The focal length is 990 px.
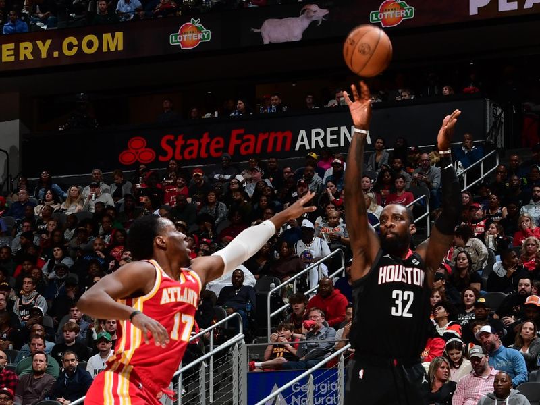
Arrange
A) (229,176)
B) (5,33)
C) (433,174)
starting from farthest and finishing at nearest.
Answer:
(5,33), (229,176), (433,174)

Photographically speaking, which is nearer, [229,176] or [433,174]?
[433,174]

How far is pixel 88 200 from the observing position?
19172 mm

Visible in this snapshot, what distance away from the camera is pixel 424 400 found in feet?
17.4

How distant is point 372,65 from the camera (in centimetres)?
630

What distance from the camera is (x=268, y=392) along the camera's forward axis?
11039 mm

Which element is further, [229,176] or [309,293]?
[229,176]

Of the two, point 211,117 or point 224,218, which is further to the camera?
point 211,117

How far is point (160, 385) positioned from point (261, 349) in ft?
25.5

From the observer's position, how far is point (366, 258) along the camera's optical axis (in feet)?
17.8

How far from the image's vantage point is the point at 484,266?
1352 centimetres

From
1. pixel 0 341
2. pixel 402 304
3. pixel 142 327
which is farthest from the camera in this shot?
pixel 0 341

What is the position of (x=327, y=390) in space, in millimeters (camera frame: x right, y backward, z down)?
(620, -10727, 2043)

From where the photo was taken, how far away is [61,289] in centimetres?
1561

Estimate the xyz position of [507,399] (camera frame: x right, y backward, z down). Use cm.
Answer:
(232, -961, 192)

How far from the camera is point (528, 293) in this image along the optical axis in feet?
38.0

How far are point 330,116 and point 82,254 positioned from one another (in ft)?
19.9

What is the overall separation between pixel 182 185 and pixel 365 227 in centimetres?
1323

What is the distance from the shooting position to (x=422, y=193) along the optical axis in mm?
15484

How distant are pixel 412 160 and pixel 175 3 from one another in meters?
7.35

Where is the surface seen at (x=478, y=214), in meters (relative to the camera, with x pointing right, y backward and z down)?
(3.09, -14.64, 0.18)

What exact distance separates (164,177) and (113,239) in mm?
3279

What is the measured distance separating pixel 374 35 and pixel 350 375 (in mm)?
2276
